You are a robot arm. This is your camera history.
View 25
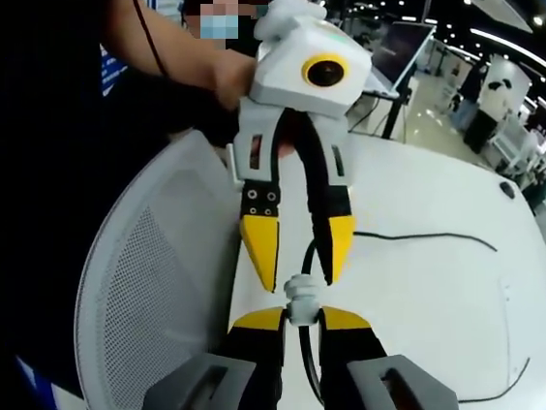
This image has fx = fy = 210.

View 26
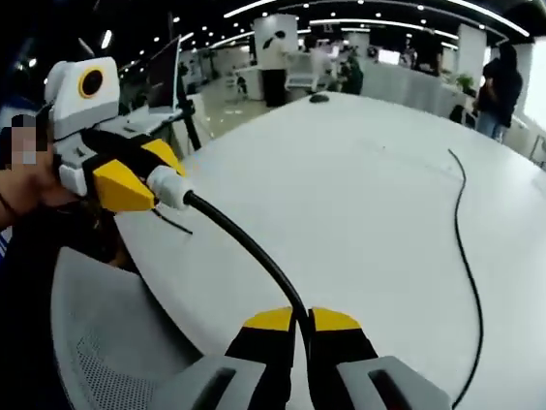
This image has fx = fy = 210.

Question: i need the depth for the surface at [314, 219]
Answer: About 0.339m

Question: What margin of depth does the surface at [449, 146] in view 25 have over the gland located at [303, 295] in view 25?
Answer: About 1.852m

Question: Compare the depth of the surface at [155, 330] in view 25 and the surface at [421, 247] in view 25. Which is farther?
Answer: The surface at [421, 247] in view 25

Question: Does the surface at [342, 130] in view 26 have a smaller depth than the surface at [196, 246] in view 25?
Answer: No

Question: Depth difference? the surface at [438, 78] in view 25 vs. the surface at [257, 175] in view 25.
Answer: About 3.003m

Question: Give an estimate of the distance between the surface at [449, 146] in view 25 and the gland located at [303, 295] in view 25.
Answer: About 3.154m

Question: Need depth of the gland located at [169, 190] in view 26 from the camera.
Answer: About 0.109m

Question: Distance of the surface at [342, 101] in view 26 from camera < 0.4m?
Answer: No

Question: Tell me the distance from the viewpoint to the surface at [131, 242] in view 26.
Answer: About 0.366m

